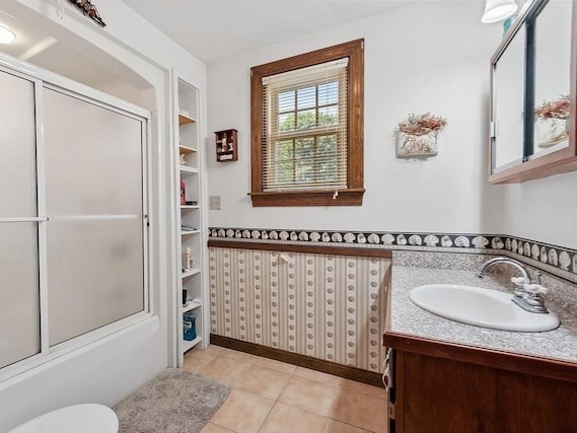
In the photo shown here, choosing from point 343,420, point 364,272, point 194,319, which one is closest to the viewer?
point 343,420

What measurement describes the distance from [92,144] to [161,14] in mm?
1015

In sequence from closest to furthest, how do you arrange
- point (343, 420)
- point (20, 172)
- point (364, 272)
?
point (20, 172) → point (343, 420) → point (364, 272)

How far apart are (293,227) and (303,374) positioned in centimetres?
113

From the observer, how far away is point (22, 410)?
3.84ft

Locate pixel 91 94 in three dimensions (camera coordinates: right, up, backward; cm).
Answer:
(-120, 74, -155)

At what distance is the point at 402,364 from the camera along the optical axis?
84cm

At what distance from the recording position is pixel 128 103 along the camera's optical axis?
70.3 inches

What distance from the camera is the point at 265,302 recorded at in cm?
224

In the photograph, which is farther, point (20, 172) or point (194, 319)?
point (194, 319)

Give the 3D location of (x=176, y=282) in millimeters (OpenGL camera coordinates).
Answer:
(-899, -529, -2076)

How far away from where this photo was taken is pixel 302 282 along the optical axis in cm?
211

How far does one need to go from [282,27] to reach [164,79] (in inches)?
38.5

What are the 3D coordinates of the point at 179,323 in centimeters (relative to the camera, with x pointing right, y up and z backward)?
(-89, -87, -211)

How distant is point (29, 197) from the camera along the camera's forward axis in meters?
1.28

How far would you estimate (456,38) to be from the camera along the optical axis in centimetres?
173

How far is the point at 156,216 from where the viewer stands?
6.46 ft

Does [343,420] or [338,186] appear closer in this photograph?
[343,420]

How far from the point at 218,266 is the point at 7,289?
55.2 inches

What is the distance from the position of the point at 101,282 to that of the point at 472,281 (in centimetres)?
219

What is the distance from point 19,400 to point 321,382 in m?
1.71

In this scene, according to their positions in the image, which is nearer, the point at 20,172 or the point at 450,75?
the point at 20,172

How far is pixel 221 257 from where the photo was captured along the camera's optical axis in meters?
2.39
